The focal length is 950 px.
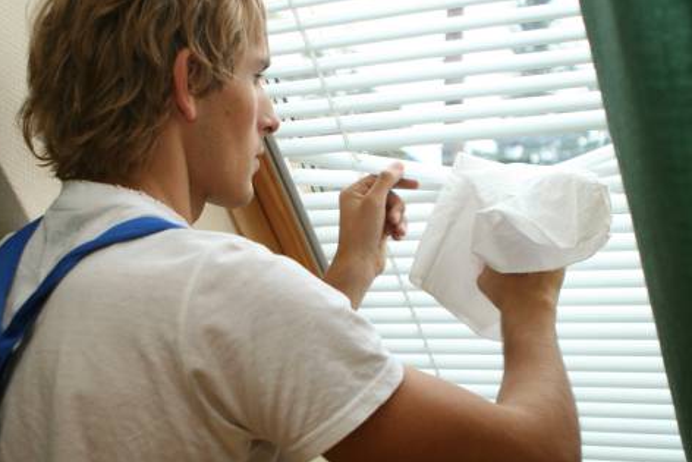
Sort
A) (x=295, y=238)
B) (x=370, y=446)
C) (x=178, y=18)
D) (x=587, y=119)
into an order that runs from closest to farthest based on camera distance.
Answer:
(x=370, y=446) → (x=178, y=18) → (x=587, y=119) → (x=295, y=238)

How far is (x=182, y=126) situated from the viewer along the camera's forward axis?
3.79 feet

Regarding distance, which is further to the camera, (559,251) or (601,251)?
(601,251)

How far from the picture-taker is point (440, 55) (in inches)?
56.9

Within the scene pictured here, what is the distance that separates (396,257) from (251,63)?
0.61 m

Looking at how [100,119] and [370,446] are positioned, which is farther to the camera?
[100,119]

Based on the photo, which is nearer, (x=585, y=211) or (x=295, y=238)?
(x=585, y=211)

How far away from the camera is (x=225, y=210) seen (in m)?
1.69

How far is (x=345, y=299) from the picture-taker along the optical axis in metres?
0.96

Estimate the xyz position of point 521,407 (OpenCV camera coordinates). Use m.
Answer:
(0.18, 0.18, 1.00)

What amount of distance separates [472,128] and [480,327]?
1.11 ft

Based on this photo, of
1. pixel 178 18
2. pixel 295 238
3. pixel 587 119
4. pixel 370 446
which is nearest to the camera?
pixel 370 446

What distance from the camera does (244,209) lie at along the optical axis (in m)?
1.72

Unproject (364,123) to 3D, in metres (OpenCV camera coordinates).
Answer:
(0.03, -0.18, 1.58)

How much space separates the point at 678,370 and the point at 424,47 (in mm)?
630

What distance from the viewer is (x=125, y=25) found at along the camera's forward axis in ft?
3.66

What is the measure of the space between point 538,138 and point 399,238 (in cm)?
28

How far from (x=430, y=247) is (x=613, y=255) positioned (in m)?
0.38

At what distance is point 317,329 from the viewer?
92cm

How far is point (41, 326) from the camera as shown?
101cm

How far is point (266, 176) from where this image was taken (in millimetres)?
1699

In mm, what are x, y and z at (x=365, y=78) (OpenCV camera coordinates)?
(32, -247, 1530)

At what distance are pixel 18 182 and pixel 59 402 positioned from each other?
1.54ft
